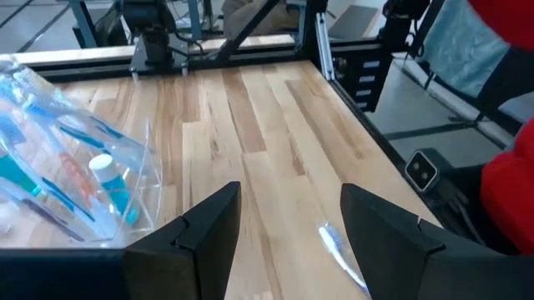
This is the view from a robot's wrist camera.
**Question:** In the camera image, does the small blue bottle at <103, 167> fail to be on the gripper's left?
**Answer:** no

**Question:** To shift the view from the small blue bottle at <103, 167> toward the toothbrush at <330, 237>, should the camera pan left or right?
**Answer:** right

